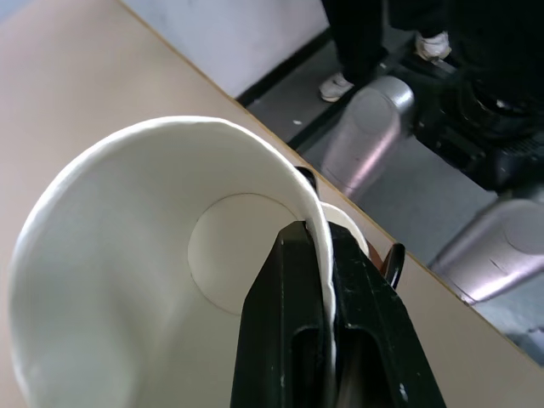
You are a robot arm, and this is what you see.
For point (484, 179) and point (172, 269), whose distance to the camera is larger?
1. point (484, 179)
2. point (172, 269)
1
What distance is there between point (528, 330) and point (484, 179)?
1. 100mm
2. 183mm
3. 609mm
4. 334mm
3
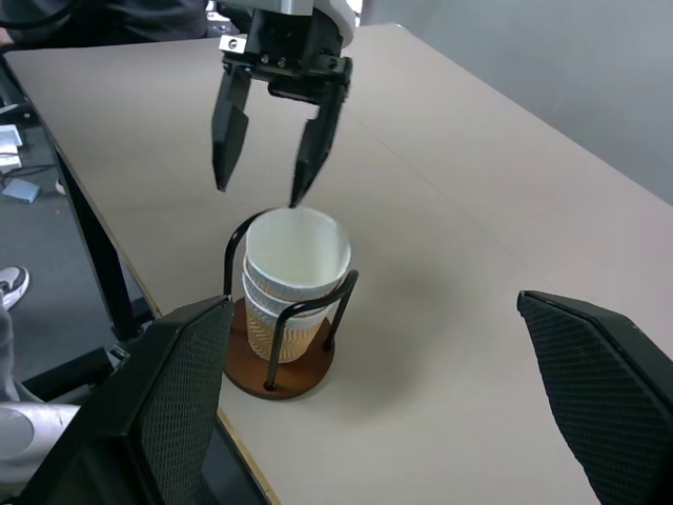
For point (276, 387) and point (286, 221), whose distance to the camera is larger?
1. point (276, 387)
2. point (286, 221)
1
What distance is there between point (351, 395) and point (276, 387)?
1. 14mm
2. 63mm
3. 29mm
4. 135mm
2
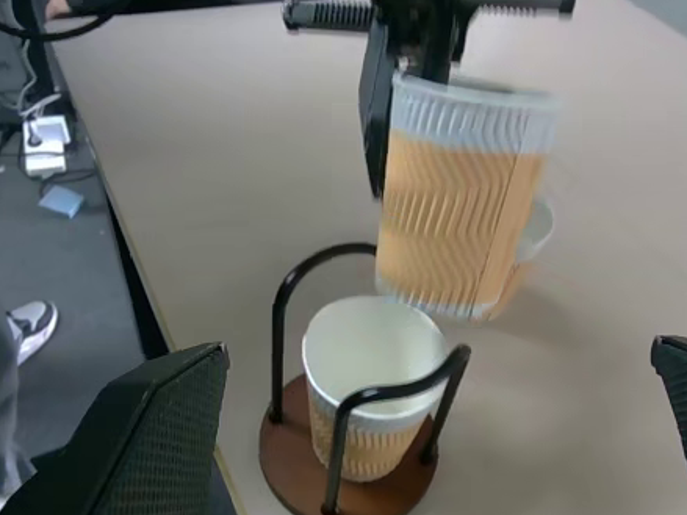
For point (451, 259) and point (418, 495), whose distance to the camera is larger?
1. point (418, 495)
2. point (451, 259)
1
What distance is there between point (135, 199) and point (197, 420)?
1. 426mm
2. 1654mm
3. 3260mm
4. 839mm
1
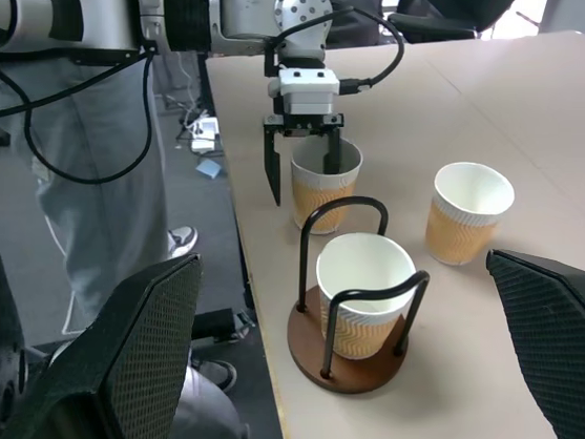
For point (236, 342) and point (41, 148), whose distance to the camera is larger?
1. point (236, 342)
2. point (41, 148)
1
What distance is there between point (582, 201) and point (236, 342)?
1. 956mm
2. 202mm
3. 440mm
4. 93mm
1
